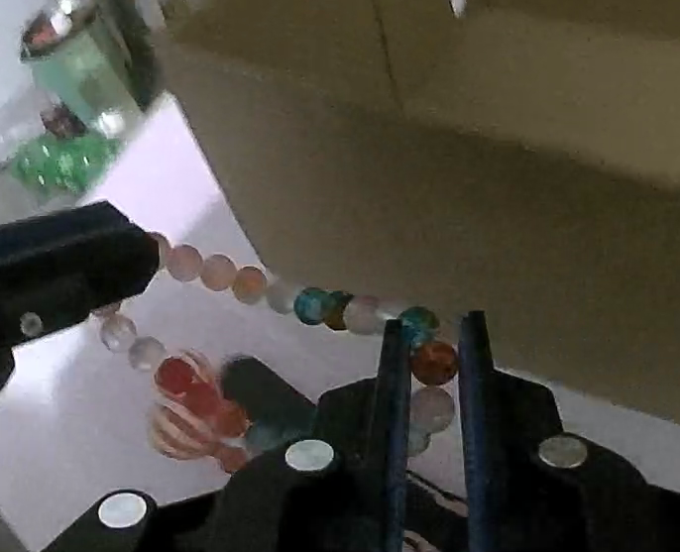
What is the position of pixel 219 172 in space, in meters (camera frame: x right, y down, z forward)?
(-0.044, -0.036, 0.214)

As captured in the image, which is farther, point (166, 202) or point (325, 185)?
point (166, 202)

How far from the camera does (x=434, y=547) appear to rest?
0.175 m

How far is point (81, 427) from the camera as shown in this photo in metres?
0.242

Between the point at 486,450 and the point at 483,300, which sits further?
the point at 483,300

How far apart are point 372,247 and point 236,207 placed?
0.219 feet

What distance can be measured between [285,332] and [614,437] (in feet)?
0.428

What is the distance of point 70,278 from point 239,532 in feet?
0.288

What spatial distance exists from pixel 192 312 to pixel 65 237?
0.411 ft

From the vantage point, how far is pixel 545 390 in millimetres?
97

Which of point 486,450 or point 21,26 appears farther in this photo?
point 21,26

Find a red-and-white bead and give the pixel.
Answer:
(184, 407)

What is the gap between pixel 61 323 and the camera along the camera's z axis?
13.5cm

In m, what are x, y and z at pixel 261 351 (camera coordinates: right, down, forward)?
(-0.032, 0.030, 0.243)

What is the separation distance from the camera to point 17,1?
1.265 metres

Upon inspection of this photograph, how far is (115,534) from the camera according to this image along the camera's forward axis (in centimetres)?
7.3

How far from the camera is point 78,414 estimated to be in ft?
0.809

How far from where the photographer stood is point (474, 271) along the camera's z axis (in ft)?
0.545

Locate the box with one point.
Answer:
[635,278]
